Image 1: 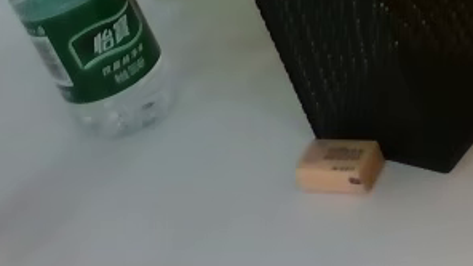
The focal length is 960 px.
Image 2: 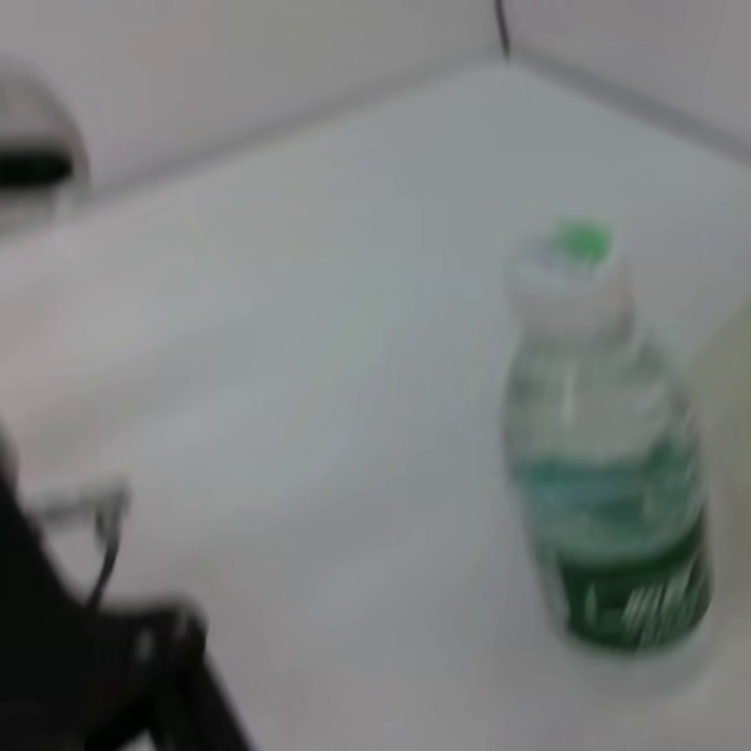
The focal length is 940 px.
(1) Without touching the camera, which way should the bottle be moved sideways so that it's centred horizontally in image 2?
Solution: left
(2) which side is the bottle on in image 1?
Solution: left
